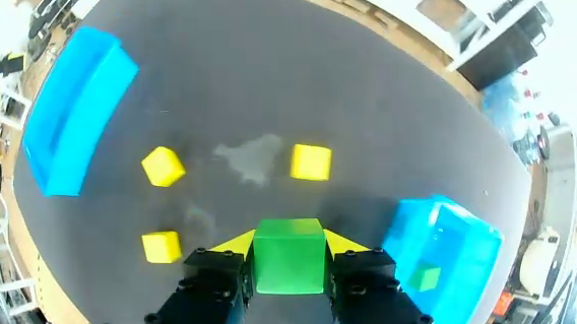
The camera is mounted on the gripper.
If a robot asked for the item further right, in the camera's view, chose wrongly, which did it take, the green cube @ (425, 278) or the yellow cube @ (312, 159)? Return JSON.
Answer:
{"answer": "the yellow cube"}
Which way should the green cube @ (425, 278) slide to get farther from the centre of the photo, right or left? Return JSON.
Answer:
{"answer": "right"}
